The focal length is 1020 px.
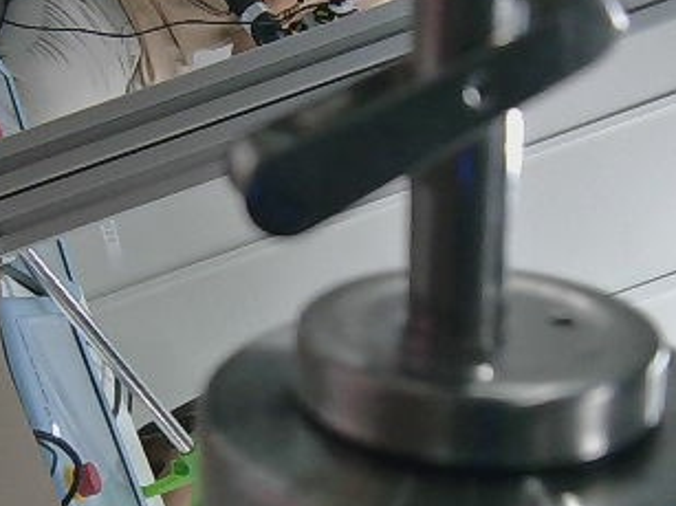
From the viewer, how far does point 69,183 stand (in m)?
0.567

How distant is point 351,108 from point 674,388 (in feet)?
0.322

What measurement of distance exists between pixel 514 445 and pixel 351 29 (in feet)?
1.365

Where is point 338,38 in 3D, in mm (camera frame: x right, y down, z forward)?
(0, -117, 567)

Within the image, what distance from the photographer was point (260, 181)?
0.193m

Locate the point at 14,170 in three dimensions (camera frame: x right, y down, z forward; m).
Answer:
(-0.178, -0.045, 0.565)

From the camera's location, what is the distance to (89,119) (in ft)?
1.854

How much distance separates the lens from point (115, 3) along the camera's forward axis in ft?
5.295

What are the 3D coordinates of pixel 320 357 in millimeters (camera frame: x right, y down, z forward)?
(-4, 21, 205)

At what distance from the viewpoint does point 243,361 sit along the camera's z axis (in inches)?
9.28

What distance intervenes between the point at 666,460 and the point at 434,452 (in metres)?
0.047

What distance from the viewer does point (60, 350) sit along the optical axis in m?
0.992

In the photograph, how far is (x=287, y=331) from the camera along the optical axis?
244 mm

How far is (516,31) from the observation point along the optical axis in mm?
192

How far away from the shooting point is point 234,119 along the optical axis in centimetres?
56.8
